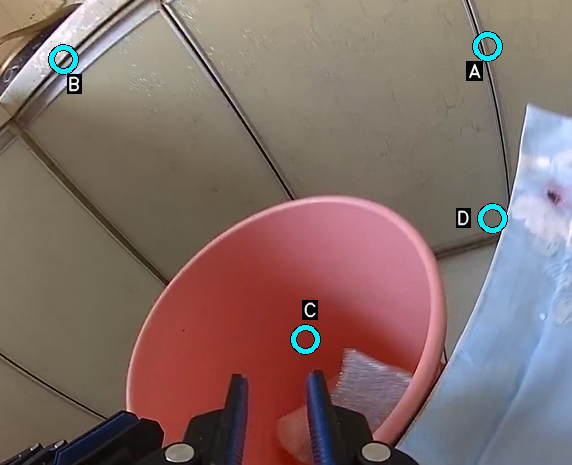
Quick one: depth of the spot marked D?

Approx. 26 inches.

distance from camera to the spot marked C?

Approx. 14 inches.

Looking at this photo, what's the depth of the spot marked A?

Approx. 17 inches.

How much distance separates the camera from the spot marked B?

Approx. 19 inches.

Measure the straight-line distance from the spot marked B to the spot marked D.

Approx. 33 inches.

